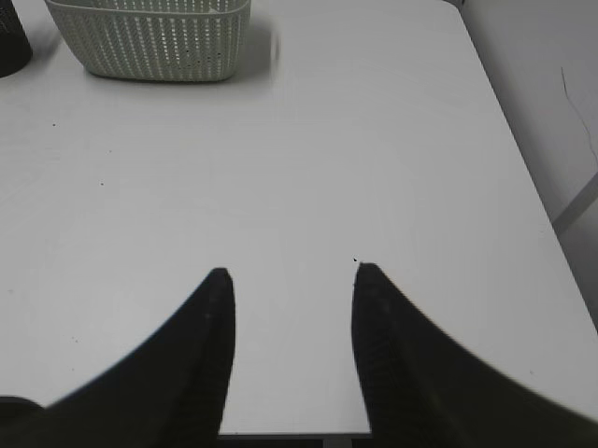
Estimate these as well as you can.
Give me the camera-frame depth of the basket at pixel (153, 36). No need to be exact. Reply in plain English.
It's roughly 46 cm from the lens.

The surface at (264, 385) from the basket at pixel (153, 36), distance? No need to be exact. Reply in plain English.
It's about 34 cm.

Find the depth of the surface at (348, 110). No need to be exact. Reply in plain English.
Roughly 51 cm.

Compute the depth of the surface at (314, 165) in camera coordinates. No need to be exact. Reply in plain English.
Close to 45 cm.

